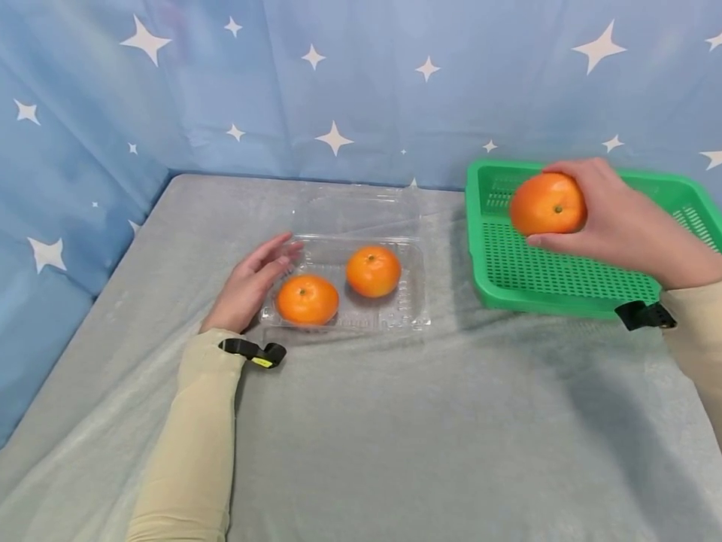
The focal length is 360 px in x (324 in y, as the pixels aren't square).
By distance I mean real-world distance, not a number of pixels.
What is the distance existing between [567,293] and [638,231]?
0.522 ft

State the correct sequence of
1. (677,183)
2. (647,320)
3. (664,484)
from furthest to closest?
(677,183) > (664,484) > (647,320)

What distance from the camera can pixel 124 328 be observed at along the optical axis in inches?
19.18

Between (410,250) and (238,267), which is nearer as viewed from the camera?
(238,267)

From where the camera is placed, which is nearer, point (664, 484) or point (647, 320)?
point (647, 320)

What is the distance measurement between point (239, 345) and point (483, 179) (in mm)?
430

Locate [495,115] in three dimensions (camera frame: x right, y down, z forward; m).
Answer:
(0.200, -0.257, 0.517)

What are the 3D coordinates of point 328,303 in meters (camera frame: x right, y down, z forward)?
(-0.040, 0.045, 0.453)

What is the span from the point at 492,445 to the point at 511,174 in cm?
41.2

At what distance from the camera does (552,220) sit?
12.87 inches

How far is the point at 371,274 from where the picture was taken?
46.3 centimetres

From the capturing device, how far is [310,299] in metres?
0.438

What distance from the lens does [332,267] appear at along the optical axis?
0.544 m

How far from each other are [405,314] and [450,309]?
0.065 m

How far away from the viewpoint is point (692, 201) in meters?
0.489

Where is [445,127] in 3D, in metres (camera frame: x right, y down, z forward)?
(0.131, -0.246, 0.542)

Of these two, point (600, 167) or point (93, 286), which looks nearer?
point (600, 167)

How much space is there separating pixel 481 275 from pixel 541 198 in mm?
120

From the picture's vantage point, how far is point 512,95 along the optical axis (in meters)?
0.489

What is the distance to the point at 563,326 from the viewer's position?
0.481 meters

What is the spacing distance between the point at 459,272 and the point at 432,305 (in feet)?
0.266

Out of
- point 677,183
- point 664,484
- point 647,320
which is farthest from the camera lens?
point 677,183

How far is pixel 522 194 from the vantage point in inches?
13.73
